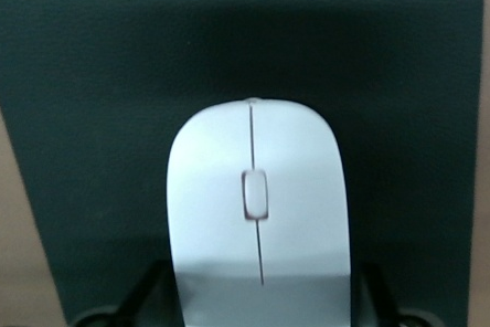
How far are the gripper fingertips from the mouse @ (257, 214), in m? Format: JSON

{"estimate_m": 0.041}

